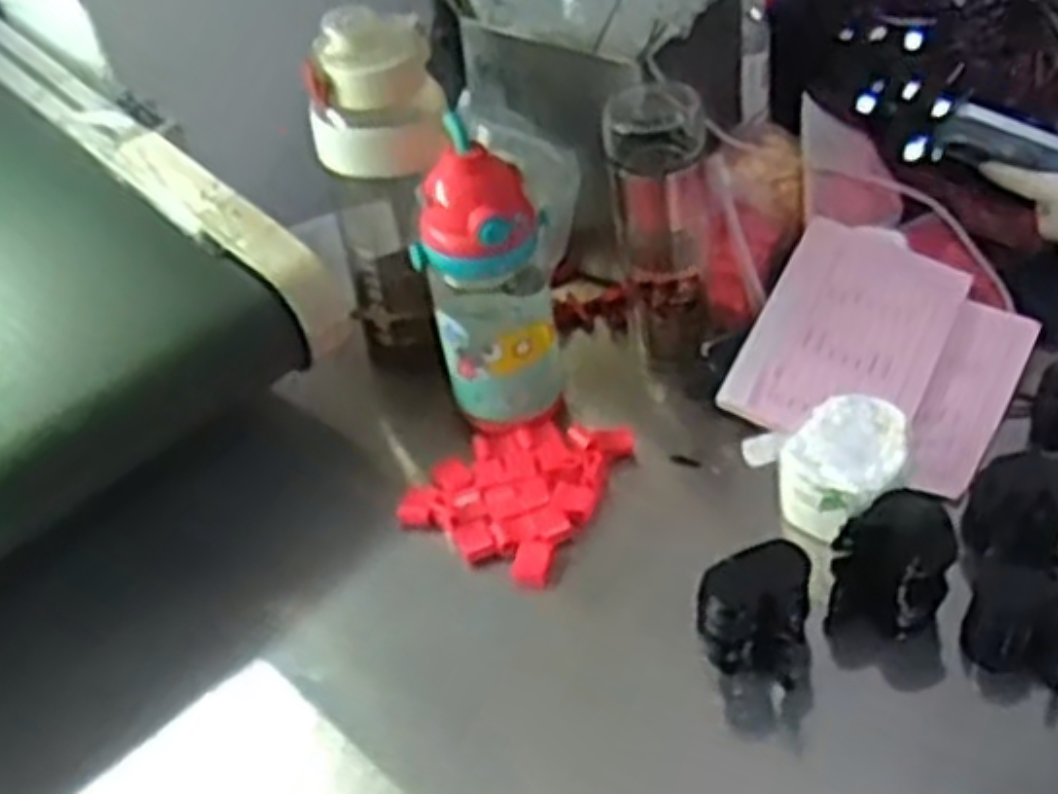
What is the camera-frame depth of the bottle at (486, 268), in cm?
85.6
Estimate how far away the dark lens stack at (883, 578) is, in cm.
79.3
